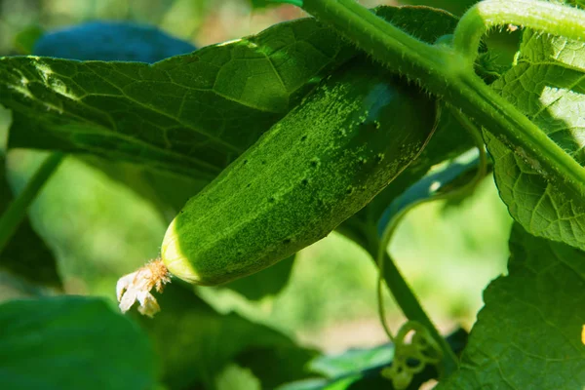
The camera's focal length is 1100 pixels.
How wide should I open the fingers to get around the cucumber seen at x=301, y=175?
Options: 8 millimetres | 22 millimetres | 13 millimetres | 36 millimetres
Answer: 36 millimetres
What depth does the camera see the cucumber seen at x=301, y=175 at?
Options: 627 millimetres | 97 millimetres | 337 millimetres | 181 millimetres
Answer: 337 millimetres
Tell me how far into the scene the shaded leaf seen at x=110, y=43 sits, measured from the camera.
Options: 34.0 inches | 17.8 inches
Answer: 17.8 inches
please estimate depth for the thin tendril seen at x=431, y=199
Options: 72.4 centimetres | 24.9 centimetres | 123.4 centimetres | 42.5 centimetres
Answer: 42.5 centimetres
